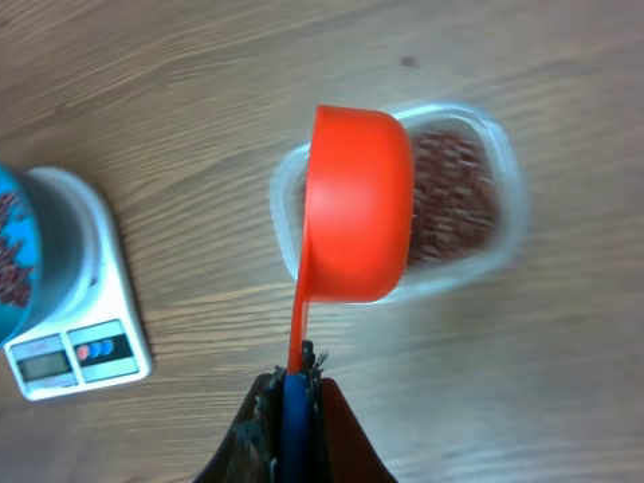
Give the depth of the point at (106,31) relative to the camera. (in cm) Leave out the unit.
41.1
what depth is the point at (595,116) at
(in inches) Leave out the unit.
12.7
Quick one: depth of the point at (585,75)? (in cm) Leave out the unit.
32.3
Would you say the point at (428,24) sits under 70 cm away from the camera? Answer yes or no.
Yes
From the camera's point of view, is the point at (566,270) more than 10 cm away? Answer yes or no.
Yes
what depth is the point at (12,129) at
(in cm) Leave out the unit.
44.2
